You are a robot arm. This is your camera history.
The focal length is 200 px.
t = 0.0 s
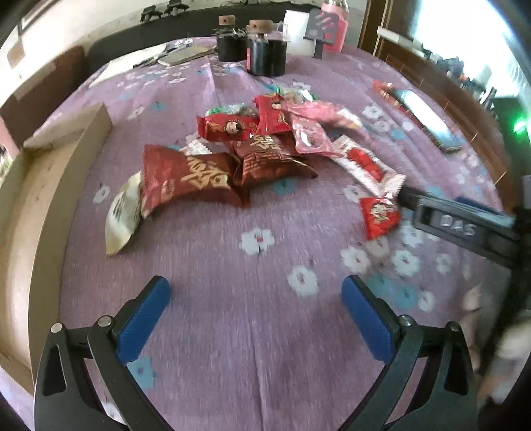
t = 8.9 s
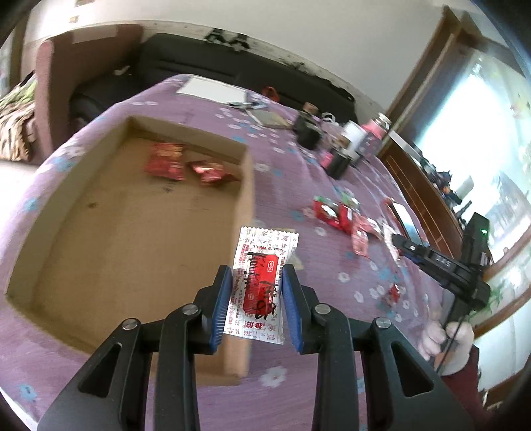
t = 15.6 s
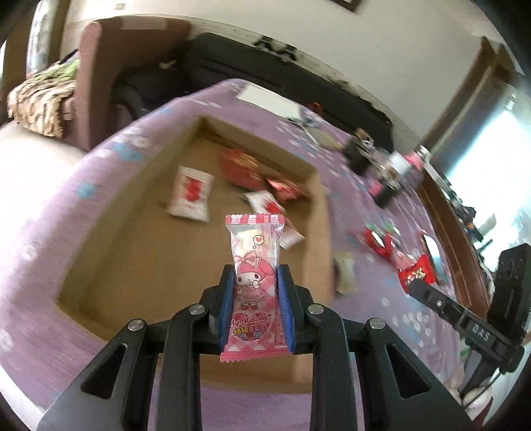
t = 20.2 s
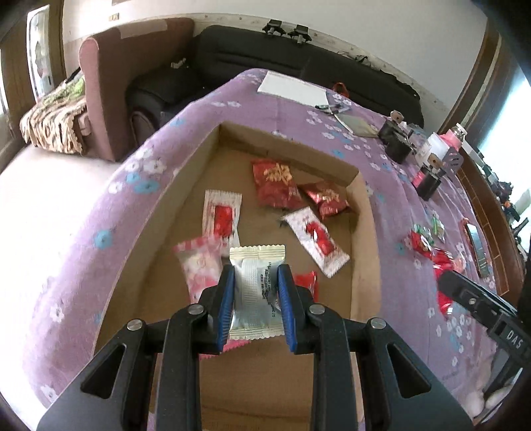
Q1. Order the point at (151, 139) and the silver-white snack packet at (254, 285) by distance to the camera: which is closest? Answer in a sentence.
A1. Of the point at (151, 139) and the silver-white snack packet at (254, 285), nearest the camera position is the silver-white snack packet at (254, 285).

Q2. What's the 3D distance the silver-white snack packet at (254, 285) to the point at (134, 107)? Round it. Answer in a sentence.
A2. The real-world distance between the silver-white snack packet at (254, 285) and the point at (134, 107) is approximately 1.31 metres.

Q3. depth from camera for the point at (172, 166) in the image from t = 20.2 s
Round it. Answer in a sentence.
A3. The distance between the lens and the point at (172, 166) in the image from t = 20.2 s is 0.22 metres.

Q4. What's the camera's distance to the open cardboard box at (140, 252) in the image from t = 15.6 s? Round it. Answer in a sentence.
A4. Seen from the camera, the open cardboard box at (140, 252) in the image from t = 15.6 s lies at a depth of 0.16 metres.

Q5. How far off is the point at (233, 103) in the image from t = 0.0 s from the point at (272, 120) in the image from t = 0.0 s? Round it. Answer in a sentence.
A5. The point at (233, 103) in the image from t = 0.0 s lies at a distance from the point at (272, 120) in the image from t = 0.0 s of about 0.07 metres.

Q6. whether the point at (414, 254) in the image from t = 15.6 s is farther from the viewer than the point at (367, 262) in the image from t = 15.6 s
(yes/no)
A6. yes

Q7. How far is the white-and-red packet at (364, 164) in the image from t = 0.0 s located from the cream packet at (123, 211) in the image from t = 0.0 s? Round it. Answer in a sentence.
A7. The estimated distance from the cream packet at (123, 211) in the image from t = 0.0 s to the white-and-red packet at (364, 164) in the image from t = 0.0 s is 0.20 metres.

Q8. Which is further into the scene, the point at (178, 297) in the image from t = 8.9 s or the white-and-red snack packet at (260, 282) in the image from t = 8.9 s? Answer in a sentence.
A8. Seen from the camera, of the point at (178, 297) in the image from t = 8.9 s and the white-and-red snack packet at (260, 282) in the image from t = 8.9 s the further one is the point at (178, 297) in the image from t = 8.9 s.

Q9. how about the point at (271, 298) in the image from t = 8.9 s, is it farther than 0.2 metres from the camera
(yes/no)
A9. no

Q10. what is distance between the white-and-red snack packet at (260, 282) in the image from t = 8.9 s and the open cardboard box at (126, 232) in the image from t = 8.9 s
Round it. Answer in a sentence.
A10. As the crow flies, the white-and-red snack packet at (260, 282) in the image from t = 8.9 s to the open cardboard box at (126, 232) in the image from t = 8.9 s is 0.14 metres.

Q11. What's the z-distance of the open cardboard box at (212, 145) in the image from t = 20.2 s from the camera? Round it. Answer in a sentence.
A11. The open cardboard box at (212, 145) in the image from t = 20.2 s lies at roughly 0.24 metres from the camera.

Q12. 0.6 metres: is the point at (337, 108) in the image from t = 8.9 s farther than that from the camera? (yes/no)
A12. yes

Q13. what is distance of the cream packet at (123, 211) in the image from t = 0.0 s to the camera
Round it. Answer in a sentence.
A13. The cream packet at (123, 211) in the image from t = 0.0 s sits 0.13 metres from the camera.

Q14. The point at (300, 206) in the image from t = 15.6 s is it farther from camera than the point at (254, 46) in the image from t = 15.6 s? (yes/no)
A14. no

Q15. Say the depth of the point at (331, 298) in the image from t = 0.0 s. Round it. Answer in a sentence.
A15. The camera depth at the point at (331, 298) in the image from t = 0.0 s is 0.12 metres.

